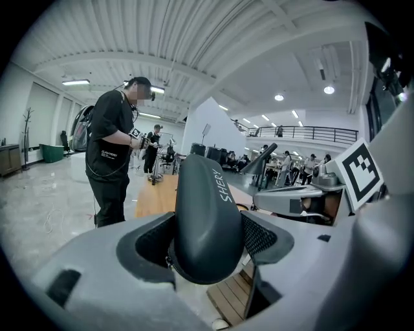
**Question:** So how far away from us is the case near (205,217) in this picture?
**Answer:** about 8.2 centimetres

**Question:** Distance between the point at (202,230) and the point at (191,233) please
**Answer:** about 1.1 centimetres

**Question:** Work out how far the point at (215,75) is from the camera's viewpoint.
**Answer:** about 187.6 centimetres

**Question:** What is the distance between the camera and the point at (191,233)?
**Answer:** about 7.4 centimetres

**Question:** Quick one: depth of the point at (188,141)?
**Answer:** about 359.1 centimetres

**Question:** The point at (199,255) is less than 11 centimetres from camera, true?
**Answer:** yes

